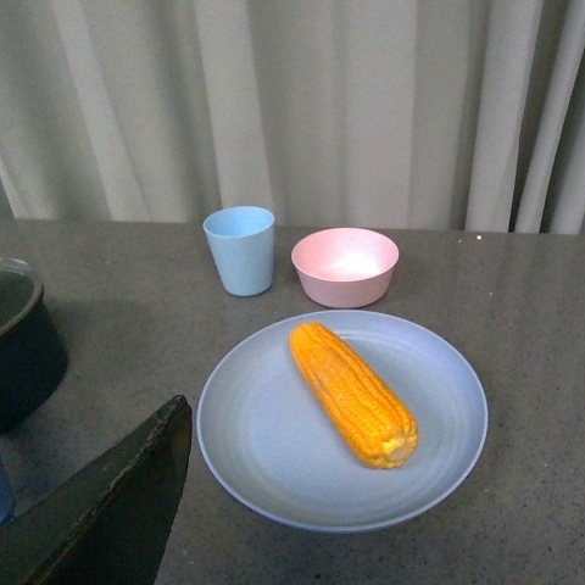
Q: Am I, at my fingertips, closer than 0.8 m to the pot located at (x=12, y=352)? (Y/N)
A: Y
Q: Am I to the right of the plate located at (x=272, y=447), meaning I should slide left? (Y/N)
A: Y
Q: what is distance of the corn to the camera
Report lengths in m. Round it. Reply in plain English.
A: It's roughly 0.34 m from the lens.
Q: How far ahead along the tool axis is the plate from the TCP? Report lengths in m. Round it. Reply in plain English.
A: 0.19 m forward.
